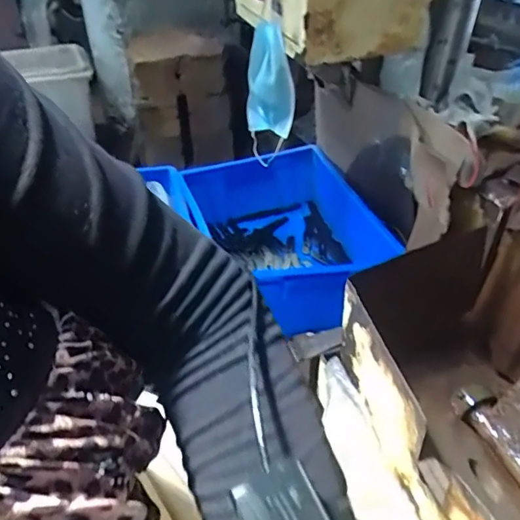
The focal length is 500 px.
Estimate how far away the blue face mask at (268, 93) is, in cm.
79.1
